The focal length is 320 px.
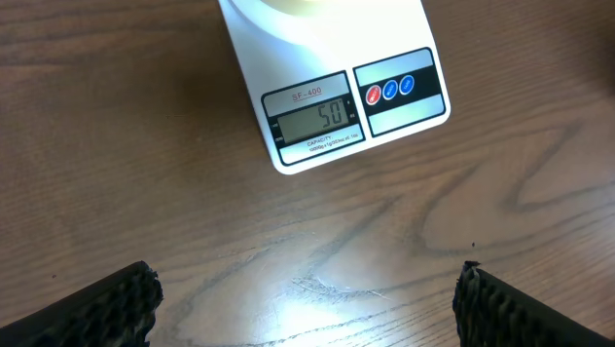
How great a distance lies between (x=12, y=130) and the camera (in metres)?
0.225

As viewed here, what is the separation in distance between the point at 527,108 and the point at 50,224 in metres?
0.402

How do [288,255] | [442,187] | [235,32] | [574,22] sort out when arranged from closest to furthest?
[235,32] < [288,255] < [442,187] < [574,22]

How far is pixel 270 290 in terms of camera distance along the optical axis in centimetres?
24.7

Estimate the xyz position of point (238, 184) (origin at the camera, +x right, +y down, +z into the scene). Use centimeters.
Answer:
(-5.3, 0.9, 24.6)

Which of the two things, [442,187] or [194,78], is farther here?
[442,187]

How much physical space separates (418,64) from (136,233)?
0.252 meters

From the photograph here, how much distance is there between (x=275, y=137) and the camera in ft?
0.766

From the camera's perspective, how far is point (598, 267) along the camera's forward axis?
28.9 cm

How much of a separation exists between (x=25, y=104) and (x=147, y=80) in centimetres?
8.5

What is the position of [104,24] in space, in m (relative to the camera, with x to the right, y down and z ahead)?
(-0.153, -0.112, 0.236)

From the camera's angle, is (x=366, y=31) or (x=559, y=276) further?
(x=559, y=276)

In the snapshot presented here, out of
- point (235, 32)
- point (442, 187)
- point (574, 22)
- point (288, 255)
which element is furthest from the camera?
point (574, 22)

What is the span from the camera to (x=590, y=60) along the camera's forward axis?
29.5 cm

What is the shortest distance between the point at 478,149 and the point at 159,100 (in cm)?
26.8

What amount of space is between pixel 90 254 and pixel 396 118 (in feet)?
0.823

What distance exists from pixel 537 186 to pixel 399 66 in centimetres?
17.1

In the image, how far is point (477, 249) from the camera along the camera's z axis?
0.272 m

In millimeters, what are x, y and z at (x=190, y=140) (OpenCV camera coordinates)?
(-90, -25, 242)

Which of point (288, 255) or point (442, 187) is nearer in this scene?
point (288, 255)

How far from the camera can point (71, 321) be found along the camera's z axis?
2.53 inches

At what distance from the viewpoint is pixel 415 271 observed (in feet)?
0.865

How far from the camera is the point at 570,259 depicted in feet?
0.936
